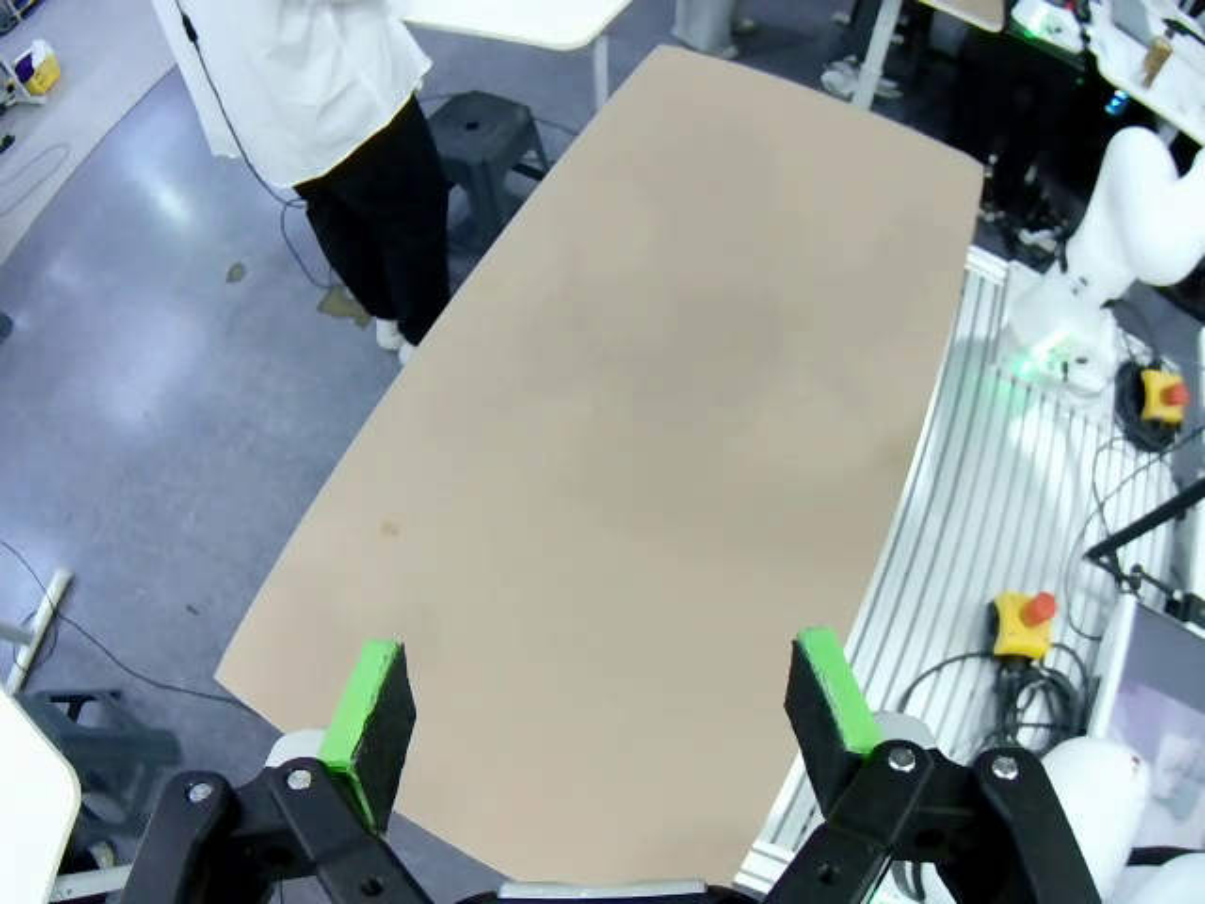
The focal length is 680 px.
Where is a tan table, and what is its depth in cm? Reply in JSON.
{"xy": [641, 473], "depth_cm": 75.0}
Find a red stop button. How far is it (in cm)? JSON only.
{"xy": [1030, 614], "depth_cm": 72.6}
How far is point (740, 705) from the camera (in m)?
0.65
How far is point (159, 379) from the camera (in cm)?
187.7
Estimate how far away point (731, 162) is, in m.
0.93
